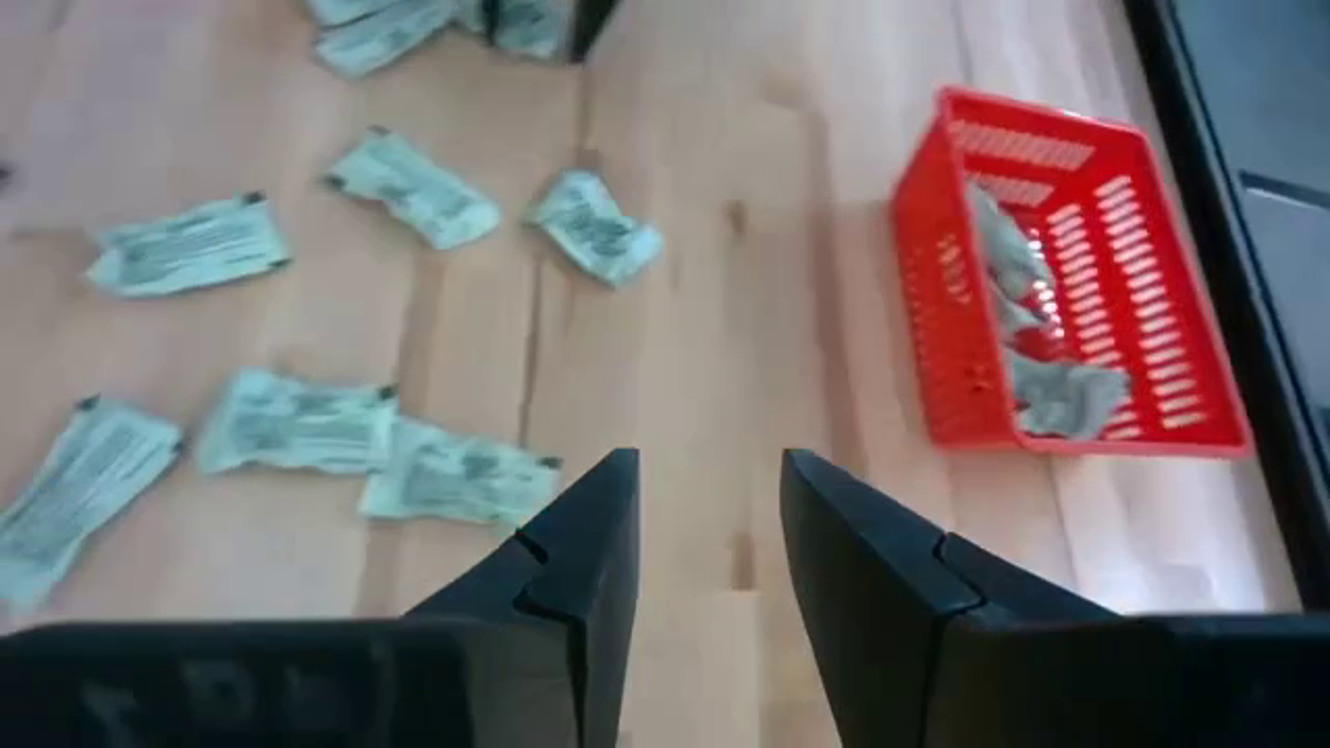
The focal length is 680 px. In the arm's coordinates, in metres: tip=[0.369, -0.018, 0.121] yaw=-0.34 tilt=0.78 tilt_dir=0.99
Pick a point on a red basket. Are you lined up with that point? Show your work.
Red basket: pixel (1071, 281)
Going straight down, the gripper lands at: (601, 572)
Error right in the picture ~ 0.221 m
Error up in the picture ~ 0.141 m
Picture right, in the arm's axes = (cos(yaw), sin(yaw)) = (cos(-0.34), sin(-0.34)) = (0.943, -0.333)
Picture up, in the arm's axes = (-sin(yaw), cos(yaw)) = (0.333, 0.943)
Move = error right * picture right + error up * picture up = 0.221 * (0.943, -0.333) + 0.141 * (0.333, 0.943) = (0.255, 0.059) m
Goal = tip + move = (0.369, -0.018) + (0.255, 0.059) = (0.624, 0.041) m
Distance to move = sqrt(0.255**2 + 0.059**2) = 0.262 m
Lined up (within 0.02 m)? 0.262 >= 0.02, so no
